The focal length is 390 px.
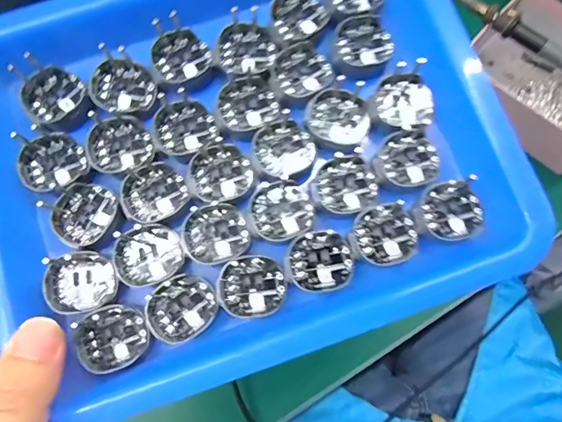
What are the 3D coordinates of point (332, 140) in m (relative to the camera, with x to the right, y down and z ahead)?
(0.023, -0.032, 0.178)

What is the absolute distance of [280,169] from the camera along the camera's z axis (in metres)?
0.176

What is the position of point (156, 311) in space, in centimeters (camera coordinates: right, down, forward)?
(-5.2, 4.2, 16.5)

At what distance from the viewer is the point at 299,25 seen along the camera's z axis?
18.7 centimetres

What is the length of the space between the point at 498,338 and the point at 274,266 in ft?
1.368

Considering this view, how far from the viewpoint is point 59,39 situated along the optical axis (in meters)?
0.178

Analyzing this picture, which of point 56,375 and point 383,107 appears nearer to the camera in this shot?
point 56,375

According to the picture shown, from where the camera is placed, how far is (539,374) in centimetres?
44.6

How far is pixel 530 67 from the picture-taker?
1.476ft

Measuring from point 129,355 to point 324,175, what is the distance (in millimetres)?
112

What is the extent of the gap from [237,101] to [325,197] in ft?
0.198

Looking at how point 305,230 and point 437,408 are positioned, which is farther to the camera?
point 437,408

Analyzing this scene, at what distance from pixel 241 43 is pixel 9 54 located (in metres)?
0.102

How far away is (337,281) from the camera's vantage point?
16.6 centimetres

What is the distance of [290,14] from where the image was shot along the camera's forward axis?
0.190m

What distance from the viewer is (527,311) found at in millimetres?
499

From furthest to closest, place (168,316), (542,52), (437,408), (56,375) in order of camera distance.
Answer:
(437,408) → (542,52) → (168,316) → (56,375)

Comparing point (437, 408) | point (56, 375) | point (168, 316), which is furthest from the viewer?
point (437, 408)

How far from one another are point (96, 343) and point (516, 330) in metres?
0.493

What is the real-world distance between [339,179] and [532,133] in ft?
1.053

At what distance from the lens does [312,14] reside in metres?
0.190

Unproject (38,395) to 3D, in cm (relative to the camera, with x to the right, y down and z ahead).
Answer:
(-8.4, 6.4, 13.7)

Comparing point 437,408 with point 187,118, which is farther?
point 437,408
